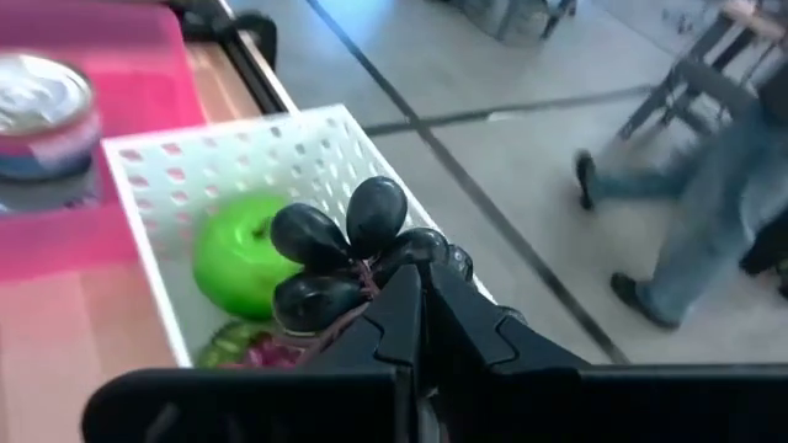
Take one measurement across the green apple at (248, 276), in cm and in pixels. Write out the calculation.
Physical span ≈ 8.0 cm
Opposite edges: (232, 198), (257, 320)
Apparent span = √((257 - 232)² + (320 - 198)²) = 125 px
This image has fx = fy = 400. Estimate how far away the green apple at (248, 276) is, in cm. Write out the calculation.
Depth = focal length × physical span / apparent span = 400 × 8.0 / 125 = 25.6 cm
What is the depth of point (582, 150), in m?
2.313
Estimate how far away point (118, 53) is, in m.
0.404
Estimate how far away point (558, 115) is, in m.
2.515
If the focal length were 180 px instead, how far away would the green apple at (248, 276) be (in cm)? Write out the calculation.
Depth = focal length × physical span / apparent span = 180 × 8.0 / 125 = 11.5 cm
